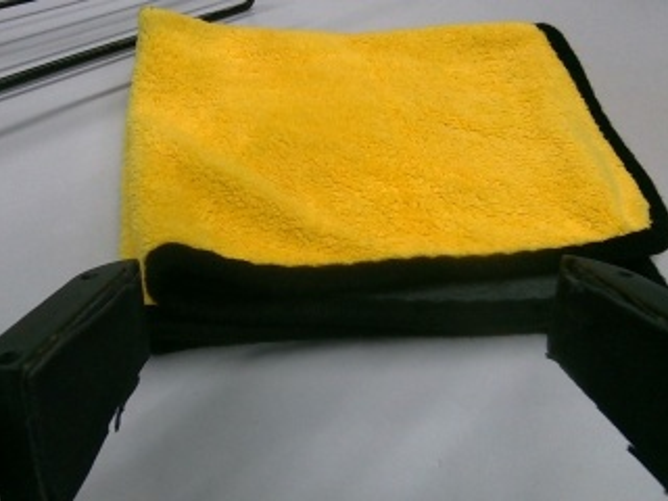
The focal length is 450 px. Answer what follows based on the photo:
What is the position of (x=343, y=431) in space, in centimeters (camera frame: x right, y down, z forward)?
(0.2, 5.0, 12.6)

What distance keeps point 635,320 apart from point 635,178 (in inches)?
6.08

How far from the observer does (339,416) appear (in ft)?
0.422

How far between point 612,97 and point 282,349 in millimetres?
232

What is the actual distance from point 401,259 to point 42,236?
12.0cm

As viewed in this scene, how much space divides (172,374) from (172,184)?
0.066 meters

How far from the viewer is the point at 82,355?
0.064 metres

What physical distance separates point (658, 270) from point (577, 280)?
124 mm

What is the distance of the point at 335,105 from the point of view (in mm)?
195

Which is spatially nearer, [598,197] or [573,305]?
[573,305]

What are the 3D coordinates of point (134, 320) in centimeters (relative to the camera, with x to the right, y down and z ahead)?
(-3.7, 1.3, 8.1)

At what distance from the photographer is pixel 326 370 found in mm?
136

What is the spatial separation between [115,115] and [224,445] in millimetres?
139

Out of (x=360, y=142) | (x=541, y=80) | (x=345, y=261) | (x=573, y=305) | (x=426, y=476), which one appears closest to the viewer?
(x=573, y=305)

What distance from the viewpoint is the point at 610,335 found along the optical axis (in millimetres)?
81

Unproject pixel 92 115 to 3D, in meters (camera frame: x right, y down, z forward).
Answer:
(-0.100, -0.056, 0.178)

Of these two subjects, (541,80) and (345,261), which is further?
(541,80)

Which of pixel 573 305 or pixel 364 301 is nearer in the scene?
pixel 573 305

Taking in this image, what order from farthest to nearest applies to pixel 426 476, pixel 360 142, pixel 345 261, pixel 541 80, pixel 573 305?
1. pixel 541 80
2. pixel 360 142
3. pixel 345 261
4. pixel 426 476
5. pixel 573 305

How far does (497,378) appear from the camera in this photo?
0.145 metres

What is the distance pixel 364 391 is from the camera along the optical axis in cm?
13.4

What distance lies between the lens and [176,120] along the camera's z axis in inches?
6.83

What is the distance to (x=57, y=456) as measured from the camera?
57mm
